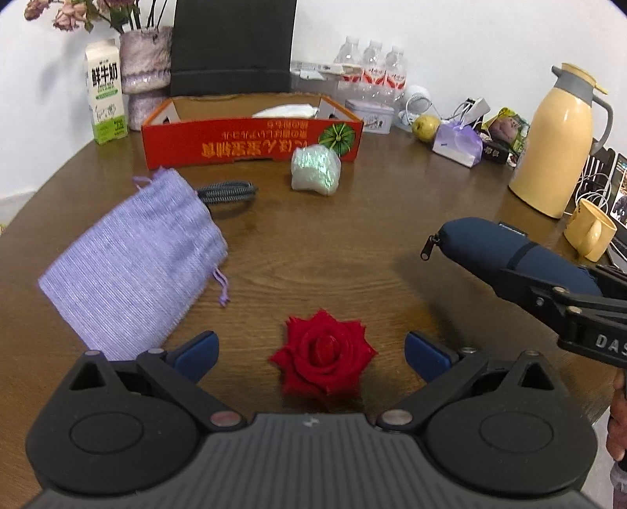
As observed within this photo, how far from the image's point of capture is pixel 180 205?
0.209m

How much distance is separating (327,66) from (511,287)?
558 mm

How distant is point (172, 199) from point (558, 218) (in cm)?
65.0

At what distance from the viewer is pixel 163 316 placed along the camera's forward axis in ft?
0.585

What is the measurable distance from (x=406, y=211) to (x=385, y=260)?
110 mm

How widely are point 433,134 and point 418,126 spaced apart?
1.59 inches

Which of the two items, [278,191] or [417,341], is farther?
[278,191]

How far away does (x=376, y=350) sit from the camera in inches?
7.64

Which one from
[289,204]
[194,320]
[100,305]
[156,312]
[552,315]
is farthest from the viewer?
[289,204]

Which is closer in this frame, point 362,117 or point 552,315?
point 552,315

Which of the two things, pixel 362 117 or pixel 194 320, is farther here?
pixel 362 117

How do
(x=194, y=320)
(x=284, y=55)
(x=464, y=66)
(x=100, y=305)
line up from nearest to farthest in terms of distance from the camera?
(x=100, y=305) < (x=194, y=320) < (x=284, y=55) < (x=464, y=66)

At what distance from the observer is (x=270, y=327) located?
0.654 feet

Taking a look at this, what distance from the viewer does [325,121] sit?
1.272 ft

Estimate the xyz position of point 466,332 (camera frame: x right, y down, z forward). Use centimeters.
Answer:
(12.8, 5.9, 21.1)

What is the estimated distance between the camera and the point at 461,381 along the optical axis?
73 mm

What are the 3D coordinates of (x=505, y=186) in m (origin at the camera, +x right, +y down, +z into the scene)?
(0.408, -0.157, 0.503)

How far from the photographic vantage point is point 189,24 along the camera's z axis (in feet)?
1.326

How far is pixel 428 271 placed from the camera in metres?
0.265

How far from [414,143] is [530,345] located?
527mm

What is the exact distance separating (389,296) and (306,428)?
19.0 cm

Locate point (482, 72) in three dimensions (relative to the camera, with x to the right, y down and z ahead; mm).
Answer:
(519, -573, 636)

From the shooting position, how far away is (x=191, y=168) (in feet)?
1.252
